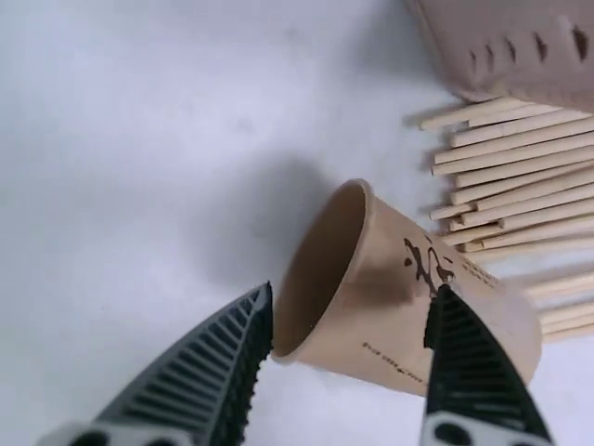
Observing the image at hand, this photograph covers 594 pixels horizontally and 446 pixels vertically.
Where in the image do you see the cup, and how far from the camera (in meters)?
(398,297), 0.134 meters

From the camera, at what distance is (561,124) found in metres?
0.174

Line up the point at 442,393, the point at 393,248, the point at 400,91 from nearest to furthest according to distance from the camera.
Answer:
1. the point at 442,393
2. the point at 393,248
3. the point at 400,91

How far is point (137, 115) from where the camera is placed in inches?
7.38

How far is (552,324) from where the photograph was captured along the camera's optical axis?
7.98 inches

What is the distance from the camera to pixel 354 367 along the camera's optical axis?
144mm

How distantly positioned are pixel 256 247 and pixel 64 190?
0.309 feet

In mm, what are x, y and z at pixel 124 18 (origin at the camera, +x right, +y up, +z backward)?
(-71, 86, -176)

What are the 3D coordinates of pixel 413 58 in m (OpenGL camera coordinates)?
(0.048, 0.068, -0.172)

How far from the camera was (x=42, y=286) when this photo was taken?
8.43 inches

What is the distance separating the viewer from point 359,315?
0.430 ft

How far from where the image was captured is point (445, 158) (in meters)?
0.178

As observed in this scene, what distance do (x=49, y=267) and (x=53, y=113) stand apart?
76 mm

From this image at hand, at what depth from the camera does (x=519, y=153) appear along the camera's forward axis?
0.581 ft

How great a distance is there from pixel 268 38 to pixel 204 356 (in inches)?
5.21

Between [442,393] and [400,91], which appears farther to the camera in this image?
[400,91]

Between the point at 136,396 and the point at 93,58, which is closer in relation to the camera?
the point at 136,396

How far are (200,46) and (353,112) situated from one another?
7.0 centimetres
